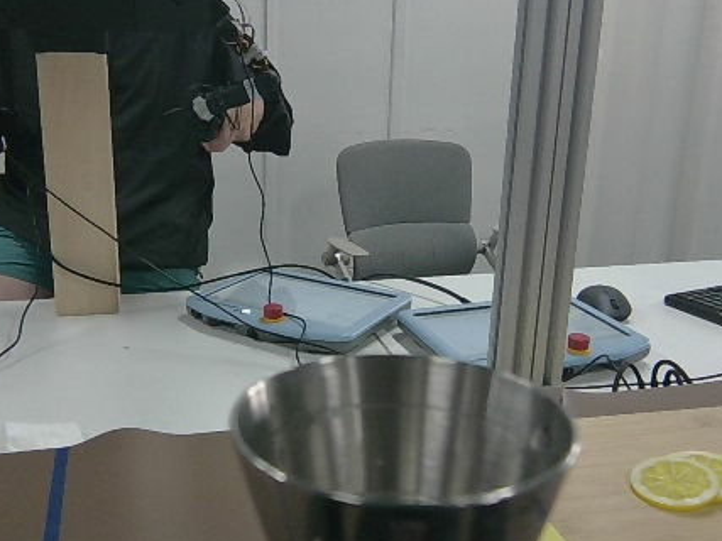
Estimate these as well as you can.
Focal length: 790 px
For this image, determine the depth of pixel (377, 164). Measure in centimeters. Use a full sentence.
Pixel (377, 164) has a depth from the camera of 225.8 centimeters.
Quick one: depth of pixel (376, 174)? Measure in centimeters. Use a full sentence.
The range from the camera to pixel (376, 174) is 226.6 centimeters.
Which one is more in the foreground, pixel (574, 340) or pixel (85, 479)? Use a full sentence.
In this photo, of pixel (574, 340) and pixel (85, 479), the one closer to the camera is pixel (85, 479).
